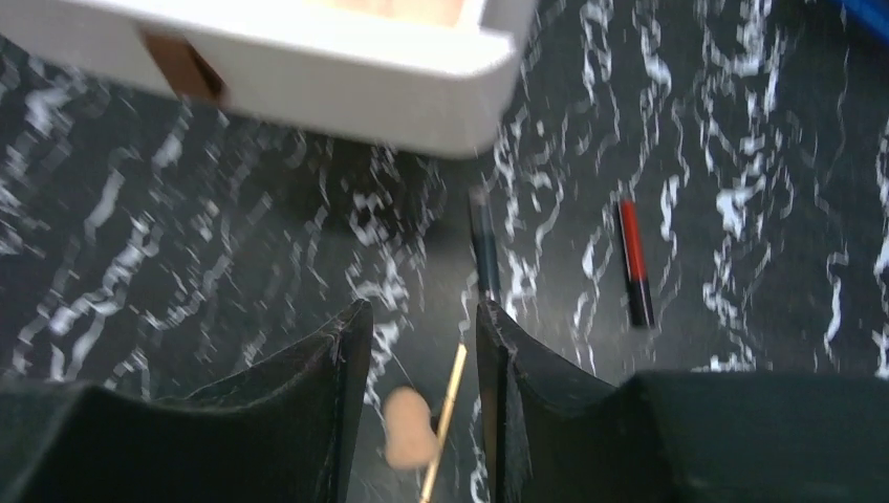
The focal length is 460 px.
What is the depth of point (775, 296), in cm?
36.2
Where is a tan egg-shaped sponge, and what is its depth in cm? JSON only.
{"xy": [412, 442], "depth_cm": 31.3}
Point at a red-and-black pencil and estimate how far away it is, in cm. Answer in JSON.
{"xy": [640, 296], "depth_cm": 35.5}
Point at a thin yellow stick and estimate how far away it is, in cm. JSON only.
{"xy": [461, 348], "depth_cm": 35.4}
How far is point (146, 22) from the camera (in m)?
0.170
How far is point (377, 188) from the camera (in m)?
0.385
